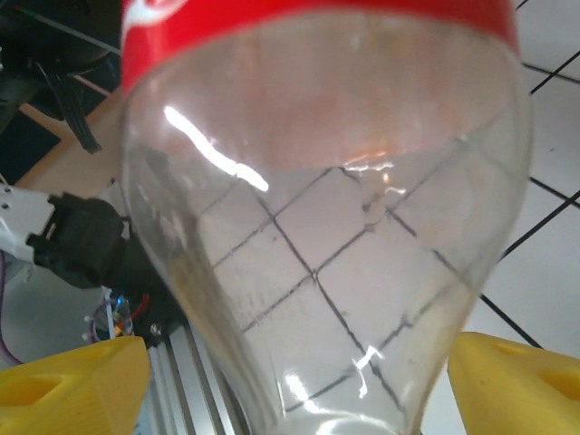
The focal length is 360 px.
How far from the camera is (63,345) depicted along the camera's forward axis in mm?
511

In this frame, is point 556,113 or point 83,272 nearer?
point 556,113

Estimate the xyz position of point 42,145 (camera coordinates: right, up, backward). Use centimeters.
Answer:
(-42.6, 13.0, -60.9)

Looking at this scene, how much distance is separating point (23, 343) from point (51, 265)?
1.020 ft

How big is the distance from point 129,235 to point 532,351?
45.0cm

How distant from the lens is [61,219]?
0.367 meters

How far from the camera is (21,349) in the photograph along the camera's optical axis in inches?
22.18

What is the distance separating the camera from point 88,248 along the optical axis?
37.1 centimetres

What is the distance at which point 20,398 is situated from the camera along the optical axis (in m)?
0.070

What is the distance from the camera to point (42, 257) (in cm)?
35.8

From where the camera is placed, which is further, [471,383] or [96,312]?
[96,312]

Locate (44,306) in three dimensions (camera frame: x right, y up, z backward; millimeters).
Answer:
(-409, -143, -592)

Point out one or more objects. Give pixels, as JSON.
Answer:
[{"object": "red-labelled bottle", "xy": [317, 227]}]

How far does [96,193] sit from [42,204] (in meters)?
0.371

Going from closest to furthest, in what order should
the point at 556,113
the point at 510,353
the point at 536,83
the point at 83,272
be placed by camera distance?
1. the point at 510,353
2. the point at 556,113
3. the point at 536,83
4. the point at 83,272

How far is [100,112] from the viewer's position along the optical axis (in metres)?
0.624

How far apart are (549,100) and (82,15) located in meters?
0.372

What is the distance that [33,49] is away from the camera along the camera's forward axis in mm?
140
